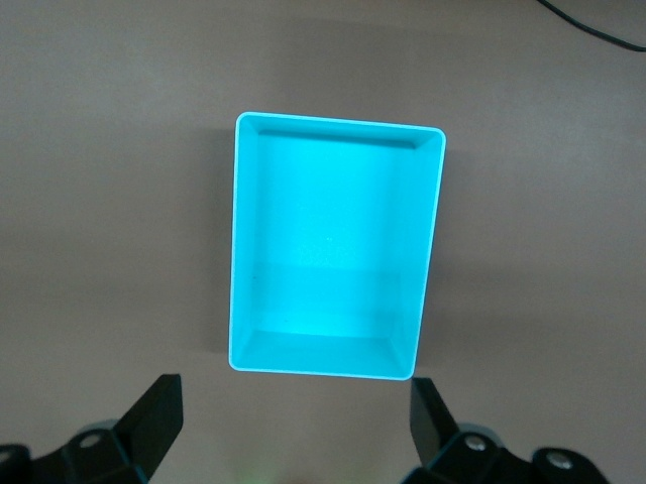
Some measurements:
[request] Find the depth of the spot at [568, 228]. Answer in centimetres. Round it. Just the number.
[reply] 57
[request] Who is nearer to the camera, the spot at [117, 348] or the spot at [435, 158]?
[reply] spot at [435, 158]
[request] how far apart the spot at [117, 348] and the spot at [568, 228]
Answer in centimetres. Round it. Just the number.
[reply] 71
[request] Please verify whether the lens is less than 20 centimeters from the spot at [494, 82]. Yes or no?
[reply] No.
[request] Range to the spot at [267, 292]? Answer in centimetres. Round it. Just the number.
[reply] 58
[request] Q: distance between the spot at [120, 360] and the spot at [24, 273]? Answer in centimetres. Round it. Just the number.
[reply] 19
